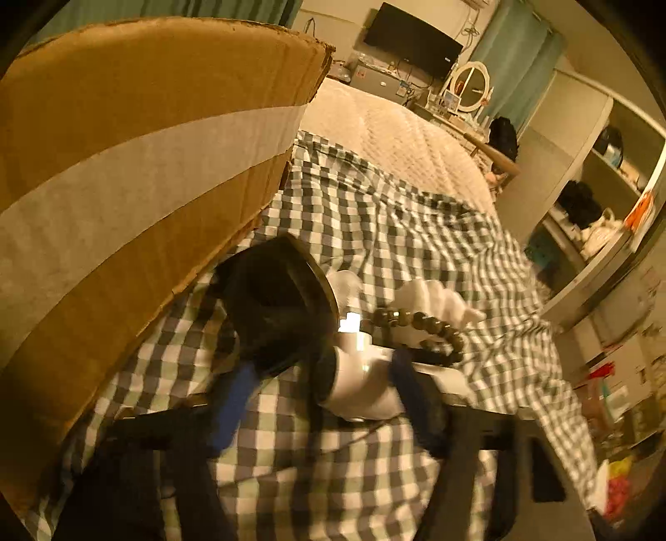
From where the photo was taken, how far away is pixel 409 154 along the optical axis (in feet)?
1.072

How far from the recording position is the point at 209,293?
0.151 meters

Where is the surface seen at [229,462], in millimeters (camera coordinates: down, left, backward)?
(86, 45, -96)

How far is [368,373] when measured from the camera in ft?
0.375

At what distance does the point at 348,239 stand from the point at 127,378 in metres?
0.198

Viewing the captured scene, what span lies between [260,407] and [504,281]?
289mm

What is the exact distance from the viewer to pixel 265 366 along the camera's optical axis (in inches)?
4.07

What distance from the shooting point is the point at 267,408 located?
12.1 centimetres

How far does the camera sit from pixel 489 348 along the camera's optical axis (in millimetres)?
196

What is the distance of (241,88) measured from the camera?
0.063 m

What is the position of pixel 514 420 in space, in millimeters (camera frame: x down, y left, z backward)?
(46, -65, -60)

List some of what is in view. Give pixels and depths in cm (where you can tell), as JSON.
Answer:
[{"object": "white bottle", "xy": [362, 387], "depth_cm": 11.3}, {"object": "black round container", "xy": [279, 312]}, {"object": "checked blanket", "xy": [375, 233], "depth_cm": 23.3}, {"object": "taped cardboard box", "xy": [125, 167], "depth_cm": 4.3}, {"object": "brown bead bracelet", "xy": [421, 325]}]

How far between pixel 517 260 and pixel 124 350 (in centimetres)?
41.0

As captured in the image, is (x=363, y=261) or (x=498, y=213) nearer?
(x=363, y=261)

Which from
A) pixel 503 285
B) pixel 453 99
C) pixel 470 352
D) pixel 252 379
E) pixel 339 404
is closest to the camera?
pixel 252 379

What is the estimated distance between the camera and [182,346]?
12.3 cm

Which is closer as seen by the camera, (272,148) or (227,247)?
(272,148)

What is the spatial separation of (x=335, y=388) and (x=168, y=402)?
0.085m
